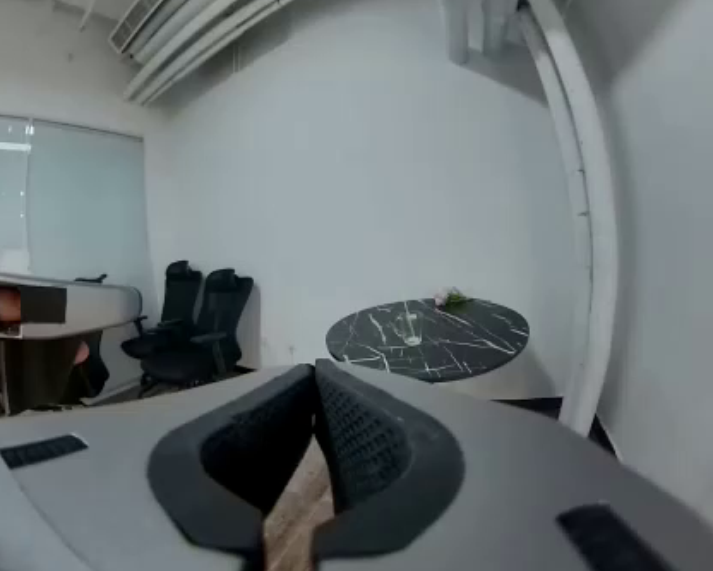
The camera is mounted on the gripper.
Point 144,172 sits 1.98 m from the camera.
The image puts the cup at pixel 412,328 at a depth of 1.13 m.
For point 353,204 versus point 504,156, the deeper object is point 353,204.
From where the picture was taken, point 473,139 is about 1.25 m away.
